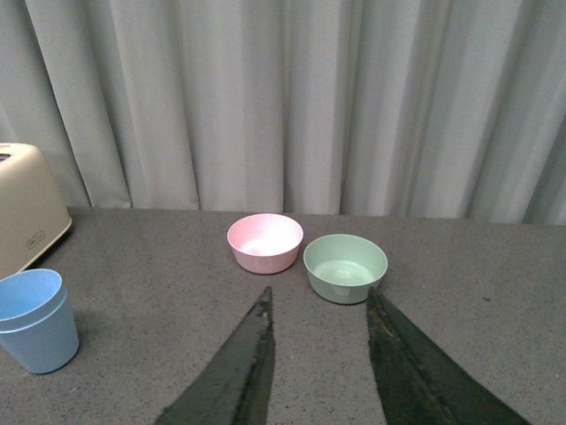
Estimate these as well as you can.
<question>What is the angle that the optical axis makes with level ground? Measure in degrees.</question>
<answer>29</answer>
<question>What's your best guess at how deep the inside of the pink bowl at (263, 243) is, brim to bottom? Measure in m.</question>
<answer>0.046</answer>
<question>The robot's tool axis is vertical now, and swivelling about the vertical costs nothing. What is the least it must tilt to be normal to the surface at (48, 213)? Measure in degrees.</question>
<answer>88</answer>
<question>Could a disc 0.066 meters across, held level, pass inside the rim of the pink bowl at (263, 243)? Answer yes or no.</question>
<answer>Yes.</answer>
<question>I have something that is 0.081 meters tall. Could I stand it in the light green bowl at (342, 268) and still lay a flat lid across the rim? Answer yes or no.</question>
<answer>No.</answer>
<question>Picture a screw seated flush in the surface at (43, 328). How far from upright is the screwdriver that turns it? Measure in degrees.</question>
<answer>87</answer>
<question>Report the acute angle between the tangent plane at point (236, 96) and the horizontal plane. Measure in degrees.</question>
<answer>86</answer>
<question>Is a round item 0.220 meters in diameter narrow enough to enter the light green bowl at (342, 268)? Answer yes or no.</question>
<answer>No.</answer>
